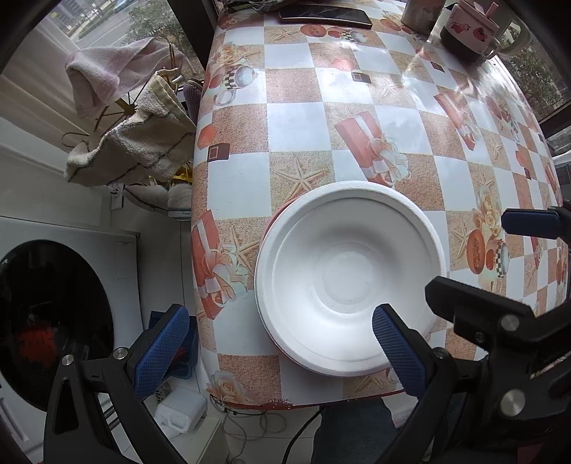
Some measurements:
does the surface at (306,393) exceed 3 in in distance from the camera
Yes.
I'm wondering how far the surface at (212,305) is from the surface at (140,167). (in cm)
30.9 cm.
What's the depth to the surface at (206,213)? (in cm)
20.4 cm.
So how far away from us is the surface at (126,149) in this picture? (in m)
0.268 m.
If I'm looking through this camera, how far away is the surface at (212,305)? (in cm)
19.8 cm.
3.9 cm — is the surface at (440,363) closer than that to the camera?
No.
